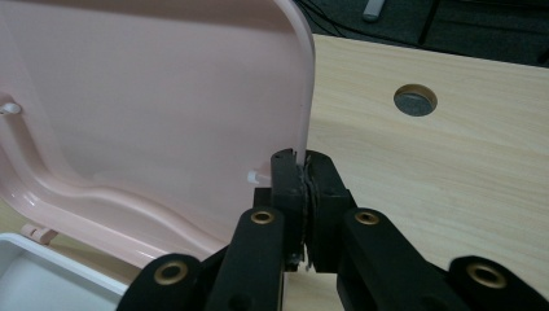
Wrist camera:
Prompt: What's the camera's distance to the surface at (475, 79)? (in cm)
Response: about 33.8 centimetres

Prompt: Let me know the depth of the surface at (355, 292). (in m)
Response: about 0.069 metres

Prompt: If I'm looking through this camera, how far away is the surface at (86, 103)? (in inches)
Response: about 7.1 inches

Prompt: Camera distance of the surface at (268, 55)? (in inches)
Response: about 4.4 inches

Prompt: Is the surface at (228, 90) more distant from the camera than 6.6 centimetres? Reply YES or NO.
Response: YES

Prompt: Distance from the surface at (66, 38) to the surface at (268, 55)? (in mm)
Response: about 137 millimetres

